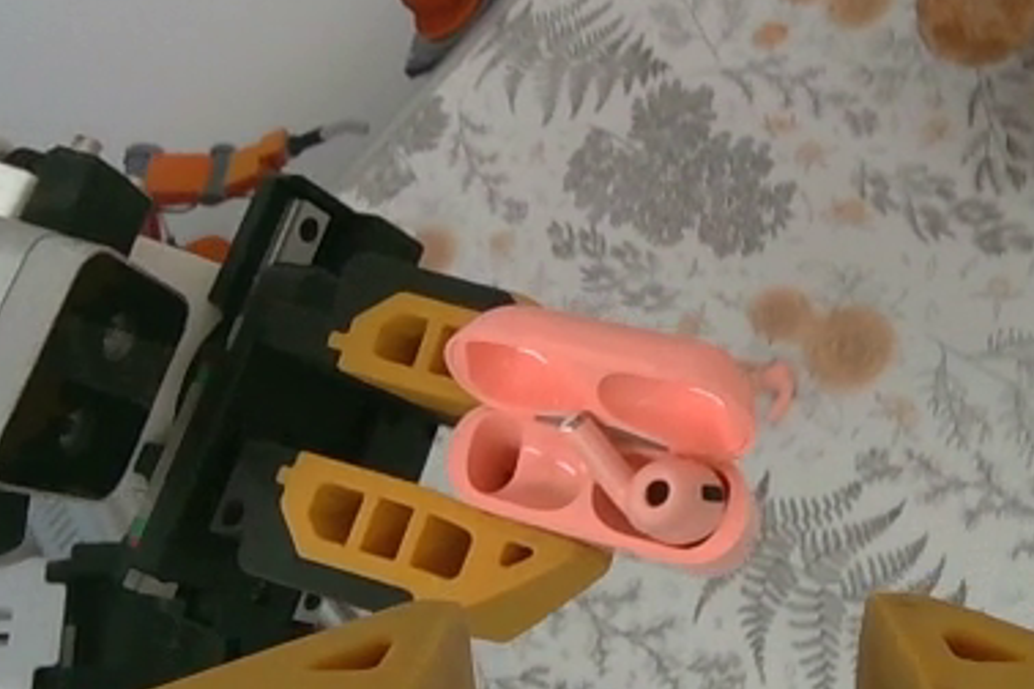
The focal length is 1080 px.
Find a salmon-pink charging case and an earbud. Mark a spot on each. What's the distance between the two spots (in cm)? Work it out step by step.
Salmon-pink charging case: at (666, 392), depth ≈ 18.8 cm
Earbud: at (677, 496), depth ≈ 19.2 cm
Gap in the image plane ≈ 1.9 cm
Depth gap = 19.2 - 18.8 = 0.4 cm
Total distance = sqrt(gap in the image plane^2 + depth gap^2) = sqrt(1.9^2 + 0.4^2) = 1.9 cm
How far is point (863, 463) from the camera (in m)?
0.506
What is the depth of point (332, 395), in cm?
25.1
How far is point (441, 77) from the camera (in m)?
0.755
